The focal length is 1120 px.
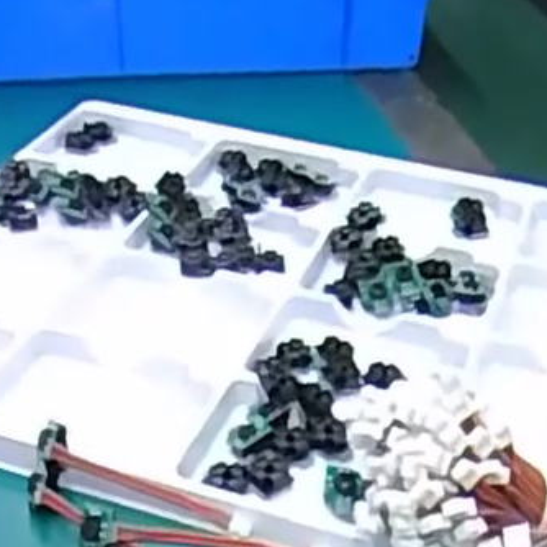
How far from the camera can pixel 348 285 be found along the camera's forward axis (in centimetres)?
52.2

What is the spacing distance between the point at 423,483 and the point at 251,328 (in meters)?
0.154

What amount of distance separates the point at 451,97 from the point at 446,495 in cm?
48.5

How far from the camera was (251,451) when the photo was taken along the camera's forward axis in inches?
16.52

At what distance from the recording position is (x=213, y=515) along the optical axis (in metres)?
0.389

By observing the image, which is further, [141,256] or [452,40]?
[452,40]

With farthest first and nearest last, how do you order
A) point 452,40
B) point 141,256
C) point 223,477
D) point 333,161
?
point 452,40
point 333,161
point 141,256
point 223,477

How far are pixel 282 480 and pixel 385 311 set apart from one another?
119 millimetres

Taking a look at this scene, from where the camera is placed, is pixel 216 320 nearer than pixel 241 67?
Yes

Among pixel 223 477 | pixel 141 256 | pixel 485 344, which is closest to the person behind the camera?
pixel 223 477

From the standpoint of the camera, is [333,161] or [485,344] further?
[333,161]

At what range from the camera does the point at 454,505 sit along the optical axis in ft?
1.123

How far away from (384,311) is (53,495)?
0.605 feet

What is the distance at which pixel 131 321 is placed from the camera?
496mm

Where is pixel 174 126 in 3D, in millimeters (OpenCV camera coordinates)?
(-57, -84, 642)

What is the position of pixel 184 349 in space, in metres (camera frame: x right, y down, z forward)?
(-0.037, 0.032, 0.468)

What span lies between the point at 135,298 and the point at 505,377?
0.171 metres

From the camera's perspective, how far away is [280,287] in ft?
1.678

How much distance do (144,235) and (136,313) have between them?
0.214 feet

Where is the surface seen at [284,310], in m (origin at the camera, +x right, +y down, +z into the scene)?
(0.005, 0.016, 0.497)

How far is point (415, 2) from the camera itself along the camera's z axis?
71.8 centimetres

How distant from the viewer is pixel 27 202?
571 mm

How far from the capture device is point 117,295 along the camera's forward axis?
20.26 inches
